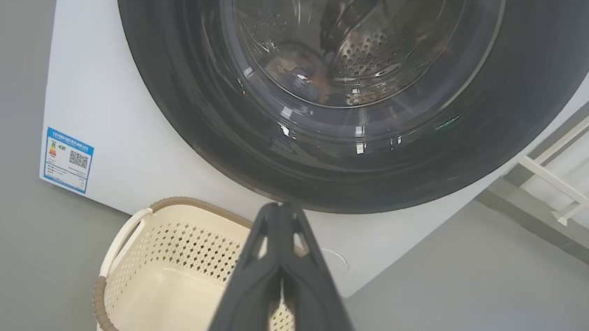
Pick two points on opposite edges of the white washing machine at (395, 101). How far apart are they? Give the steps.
True size ~ 65.3 cm
Edges: (45, 101), (586, 101)
Apparent size = 586 - 45 = 541 px
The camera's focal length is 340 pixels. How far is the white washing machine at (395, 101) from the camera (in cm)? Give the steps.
Distance = focal length * true size / apparent size = 340 * 65.3 / 541 = 41.0 cm
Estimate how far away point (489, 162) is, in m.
0.40
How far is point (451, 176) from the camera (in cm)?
40.4
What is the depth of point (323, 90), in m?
0.43
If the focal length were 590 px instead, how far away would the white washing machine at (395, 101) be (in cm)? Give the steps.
Distance = focal length * true size / apparent size = 590 * 65.3 / 541 = 71.2 cm
